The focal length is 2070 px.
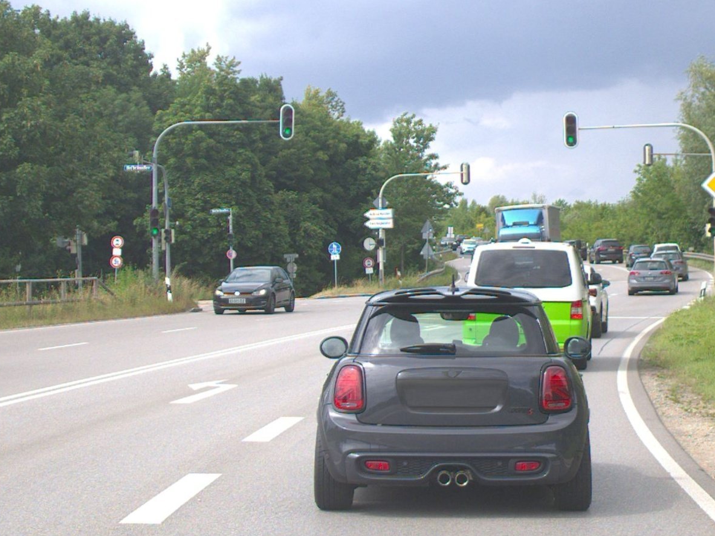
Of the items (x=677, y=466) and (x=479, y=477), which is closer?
(x=479, y=477)

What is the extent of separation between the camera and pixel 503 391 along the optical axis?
40.3 ft

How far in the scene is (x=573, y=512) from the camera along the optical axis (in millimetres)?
12649

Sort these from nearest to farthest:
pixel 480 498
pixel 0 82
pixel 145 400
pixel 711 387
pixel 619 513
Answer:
1. pixel 480 498
2. pixel 619 513
3. pixel 145 400
4. pixel 711 387
5. pixel 0 82

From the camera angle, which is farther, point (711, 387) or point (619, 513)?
point (711, 387)

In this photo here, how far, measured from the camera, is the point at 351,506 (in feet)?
41.1

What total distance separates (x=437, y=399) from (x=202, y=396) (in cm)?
1308

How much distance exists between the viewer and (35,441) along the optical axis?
1826cm

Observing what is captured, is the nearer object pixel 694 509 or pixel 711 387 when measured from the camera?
pixel 694 509

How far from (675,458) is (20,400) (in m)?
9.70

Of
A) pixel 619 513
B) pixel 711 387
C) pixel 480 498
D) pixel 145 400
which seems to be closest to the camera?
pixel 480 498

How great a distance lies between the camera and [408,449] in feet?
40.0

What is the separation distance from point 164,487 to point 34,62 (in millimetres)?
51405

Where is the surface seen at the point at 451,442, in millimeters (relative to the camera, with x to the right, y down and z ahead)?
(548, 1017, 12126)

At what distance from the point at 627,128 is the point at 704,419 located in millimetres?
40724

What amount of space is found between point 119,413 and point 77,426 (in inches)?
68.4

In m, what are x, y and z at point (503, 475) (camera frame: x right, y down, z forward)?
(0.85, 1.21, 12.13)

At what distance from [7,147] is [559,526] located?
5286cm

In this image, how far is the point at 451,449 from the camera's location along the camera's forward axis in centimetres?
1216

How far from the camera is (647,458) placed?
16836 millimetres

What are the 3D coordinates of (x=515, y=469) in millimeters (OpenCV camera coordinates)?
(928, 1171, 12098)

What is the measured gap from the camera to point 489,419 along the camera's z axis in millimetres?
12250

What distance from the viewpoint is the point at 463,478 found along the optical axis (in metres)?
13.1
